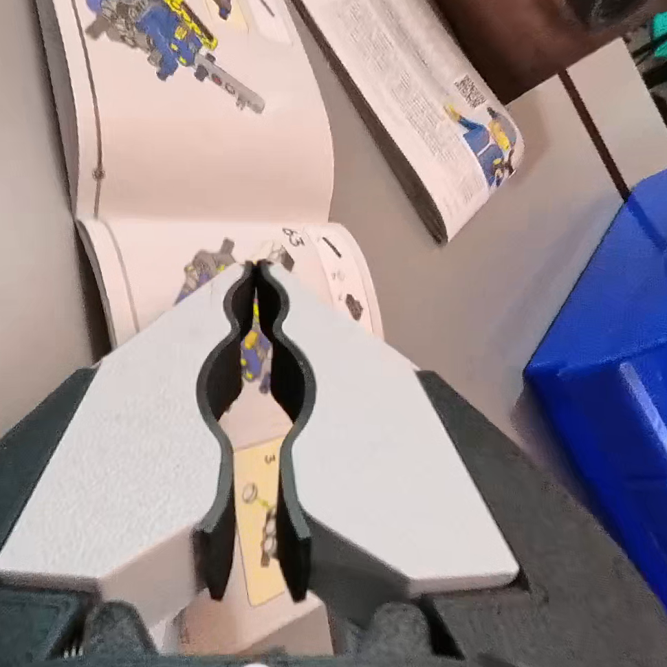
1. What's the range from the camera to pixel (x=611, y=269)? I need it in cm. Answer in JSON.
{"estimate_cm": 34.7}
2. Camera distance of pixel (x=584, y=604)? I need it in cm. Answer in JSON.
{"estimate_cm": 6.7}
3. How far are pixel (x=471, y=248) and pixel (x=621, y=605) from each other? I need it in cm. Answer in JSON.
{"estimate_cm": 24.3}
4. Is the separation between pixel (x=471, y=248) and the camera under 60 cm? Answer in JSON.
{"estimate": true}
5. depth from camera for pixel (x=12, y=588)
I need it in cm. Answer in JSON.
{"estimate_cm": 5.9}
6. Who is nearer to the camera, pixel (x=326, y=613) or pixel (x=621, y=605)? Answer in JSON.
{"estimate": "pixel (x=621, y=605)"}
